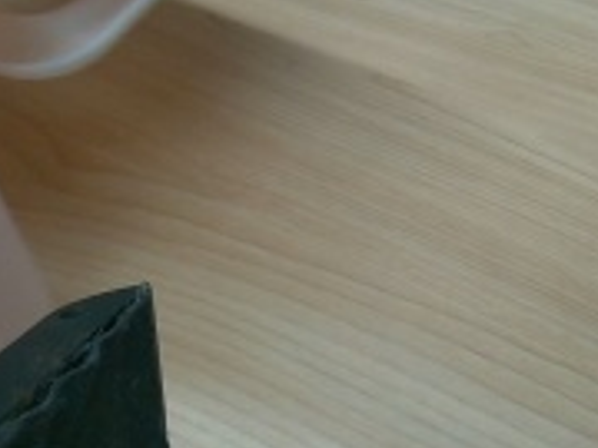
What's the distance to point 117,81 from the camera position? Round it.
13 inches
Point 526,174 — depth? Round it.
11 inches
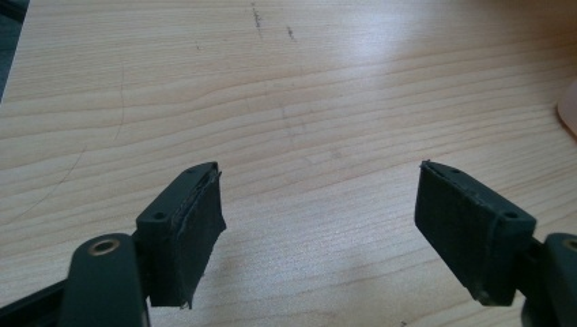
What's the distance to point 383,40 from the camera position? Round it.
8 inches
Point 52,181 — depth? Round it.
5 inches
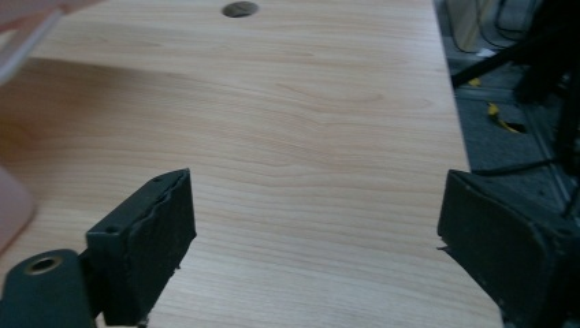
What's the distance to point 56,94 from the camera position? Round it.
11 inches
Point 37,148 — depth? Round it.
10 inches
